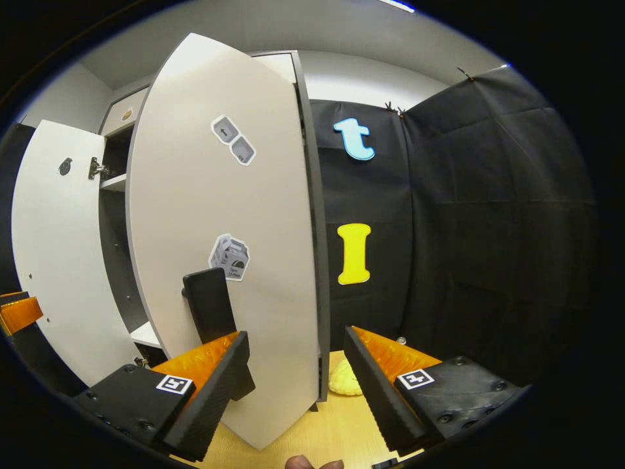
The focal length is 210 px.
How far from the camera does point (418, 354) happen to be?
8.7 centimetres

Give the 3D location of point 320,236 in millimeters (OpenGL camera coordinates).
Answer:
(13, -3, -329)

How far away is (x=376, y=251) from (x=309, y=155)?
0.82m

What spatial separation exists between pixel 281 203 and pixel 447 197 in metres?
0.88

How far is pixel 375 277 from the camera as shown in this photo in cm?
104.2

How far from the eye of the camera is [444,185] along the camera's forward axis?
0.83 m

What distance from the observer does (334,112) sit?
960 millimetres

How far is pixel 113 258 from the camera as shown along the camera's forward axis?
34.2 cm

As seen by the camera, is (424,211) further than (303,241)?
Yes

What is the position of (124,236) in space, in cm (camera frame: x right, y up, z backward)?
(-51.0, -0.1, -39.8)

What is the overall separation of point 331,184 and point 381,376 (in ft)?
3.14

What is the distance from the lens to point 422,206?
0.98 metres

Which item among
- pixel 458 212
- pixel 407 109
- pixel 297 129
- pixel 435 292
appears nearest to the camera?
pixel 297 129

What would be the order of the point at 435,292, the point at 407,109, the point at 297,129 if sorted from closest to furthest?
the point at 297,129 < the point at 435,292 < the point at 407,109

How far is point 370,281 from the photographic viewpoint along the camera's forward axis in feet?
3.41

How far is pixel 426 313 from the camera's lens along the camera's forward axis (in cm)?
92.7

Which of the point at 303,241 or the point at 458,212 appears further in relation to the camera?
the point at 458,212

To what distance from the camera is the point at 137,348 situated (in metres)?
0.33

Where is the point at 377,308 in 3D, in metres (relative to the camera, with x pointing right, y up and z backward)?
(0.376, -0.463, -1.063)

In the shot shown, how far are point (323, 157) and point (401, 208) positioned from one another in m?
0.50

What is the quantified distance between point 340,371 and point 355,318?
0.51 meters

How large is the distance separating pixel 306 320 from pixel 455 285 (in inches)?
32.29
